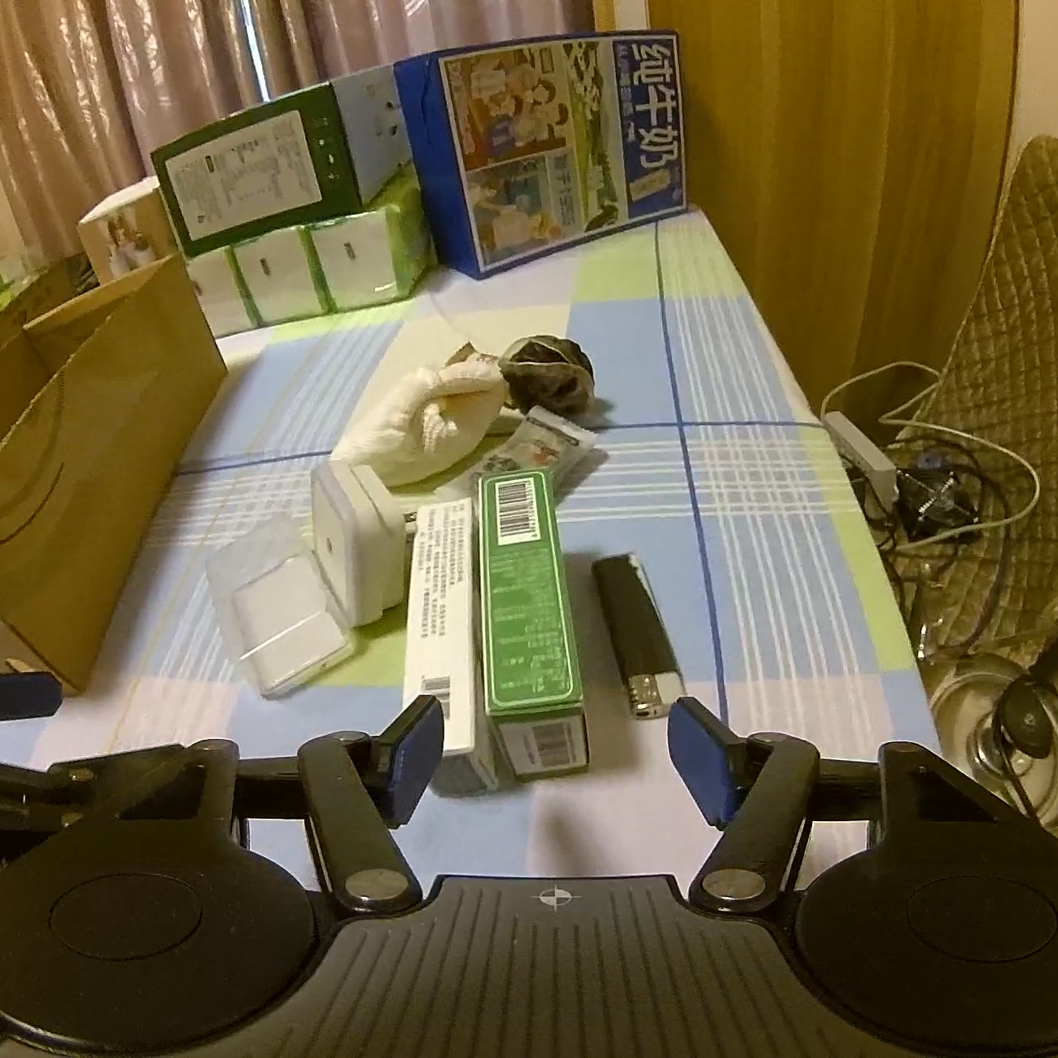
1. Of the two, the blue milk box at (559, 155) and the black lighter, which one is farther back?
The farther one is the blue milk box.
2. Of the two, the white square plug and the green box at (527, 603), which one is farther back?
The farther one is the white square plug.
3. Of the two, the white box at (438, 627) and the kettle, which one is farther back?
The farther one is the kettle.
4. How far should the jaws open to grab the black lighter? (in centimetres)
Approximately 2.4 centimeters.
